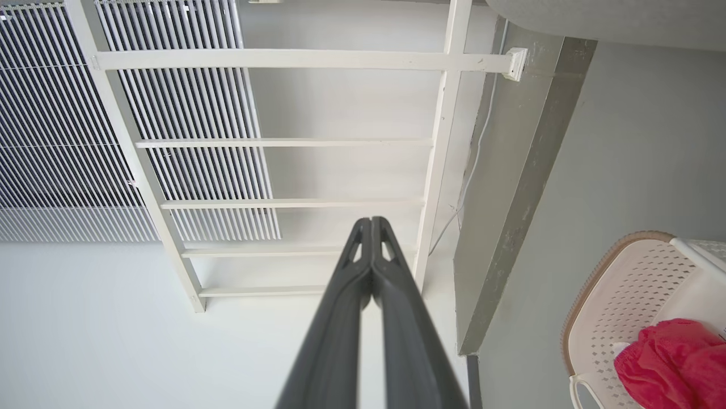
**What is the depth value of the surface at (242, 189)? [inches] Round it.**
That's 34 in.

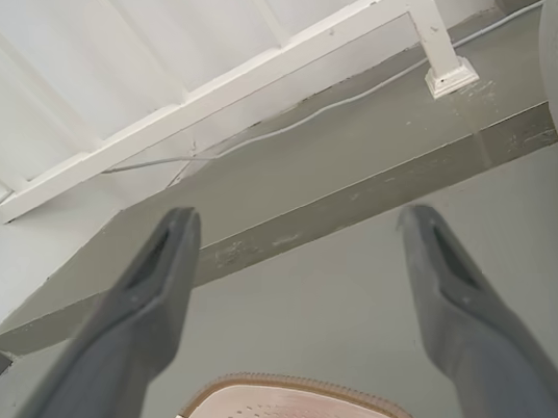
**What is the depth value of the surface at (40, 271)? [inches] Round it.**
That's 41 in.

